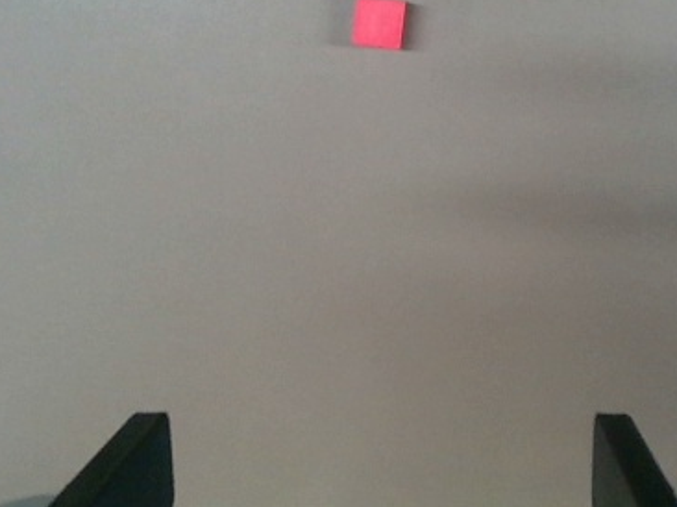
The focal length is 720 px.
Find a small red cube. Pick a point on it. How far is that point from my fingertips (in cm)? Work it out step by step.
Where the fingertips would meet: pixel (384, 460), depth ≈ 16.4 cm
Small red cube: pixel (380, 15), depth ≈ 51.3 cm
Forward = object depth − fingertip depth = 51.3 − 16.4 = 34.9 cm
Right of the fingertips ≈ -2.5 cm
Down from the fingertips ≈ -18.6 cm
Straight-line distance = √(forward² + right² + down²) = √(34.9² + (-2.5)² + (-18.6)²) = 39.6 cm
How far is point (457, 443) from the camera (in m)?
0.64
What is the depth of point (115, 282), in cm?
60.3
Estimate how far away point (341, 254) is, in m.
0.60
